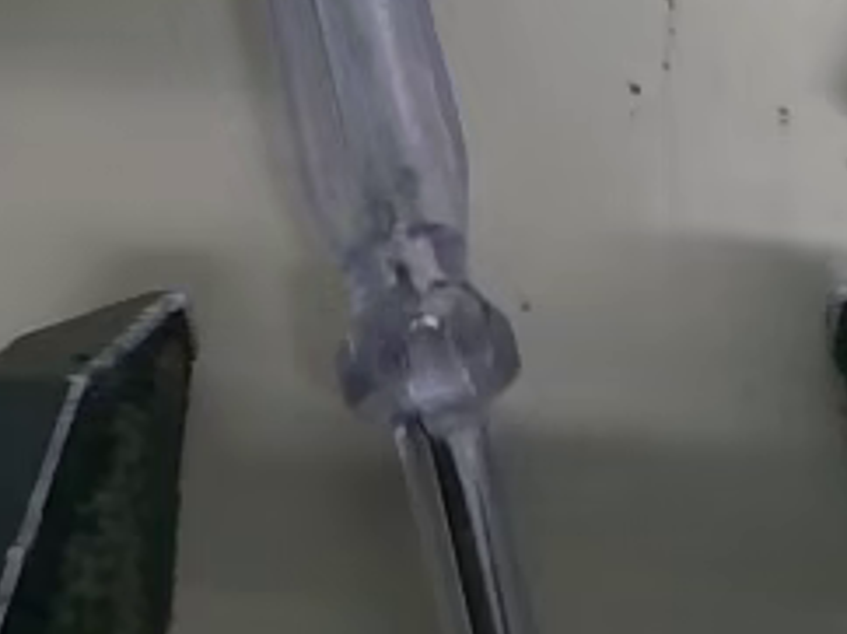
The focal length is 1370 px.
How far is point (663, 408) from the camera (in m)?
0.10
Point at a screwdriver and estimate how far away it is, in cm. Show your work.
Pixel: (428, 359)
Endpoints: (343, 394), (514, 359)
Size in pixels = √((514 - 343)² + (394 - 359)²) = 175 px
Actual size ≈ 1.3 cm
Distance = focal length × actual size / size in pixels = 1370 × 1.3 / 175 = 10.2 cm
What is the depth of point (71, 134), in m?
0.11
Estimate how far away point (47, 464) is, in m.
0.07
